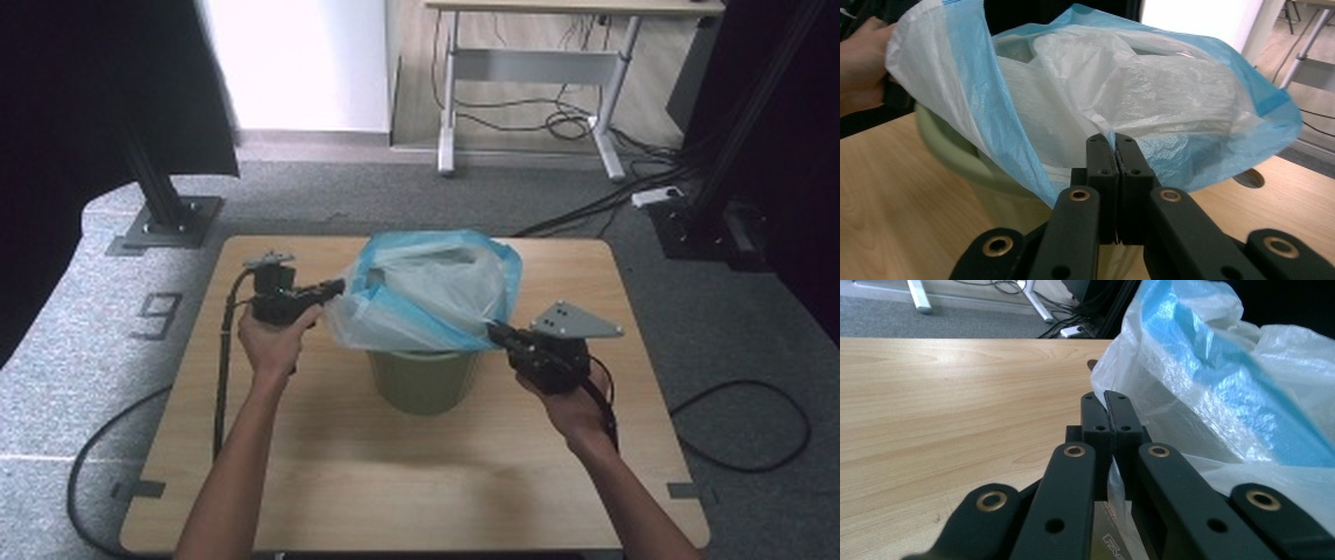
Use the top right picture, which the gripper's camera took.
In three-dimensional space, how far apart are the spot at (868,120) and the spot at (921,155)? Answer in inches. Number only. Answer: 34.9
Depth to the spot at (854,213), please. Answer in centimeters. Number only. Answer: 32.2
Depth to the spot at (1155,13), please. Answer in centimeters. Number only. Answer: 170.1
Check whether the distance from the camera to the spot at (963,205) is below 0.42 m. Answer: yes
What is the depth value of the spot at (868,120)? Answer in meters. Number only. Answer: 1.027
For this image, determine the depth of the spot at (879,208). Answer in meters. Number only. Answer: 0.328
